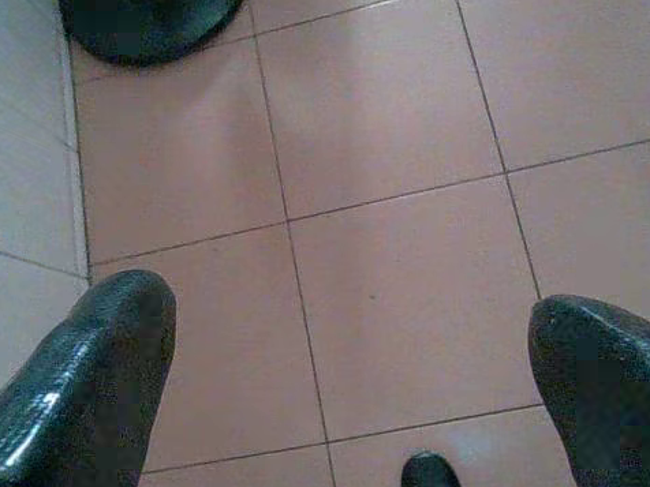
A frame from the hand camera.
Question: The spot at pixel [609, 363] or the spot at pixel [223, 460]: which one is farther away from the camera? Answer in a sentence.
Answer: That's the spot at pixel [223, 460].

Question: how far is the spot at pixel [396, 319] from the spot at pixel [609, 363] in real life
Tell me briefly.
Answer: roughly 0.628 m

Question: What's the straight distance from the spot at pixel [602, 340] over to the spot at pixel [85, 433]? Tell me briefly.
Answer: Straight line: 0.069 m.

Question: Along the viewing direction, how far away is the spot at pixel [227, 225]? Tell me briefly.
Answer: Maybe 0.769 m.

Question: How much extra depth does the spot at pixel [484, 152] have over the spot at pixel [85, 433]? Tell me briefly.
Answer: Roughly 0.675 m.

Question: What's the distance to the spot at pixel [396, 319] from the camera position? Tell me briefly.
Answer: Roughly 0.696 m from the viewpoint.

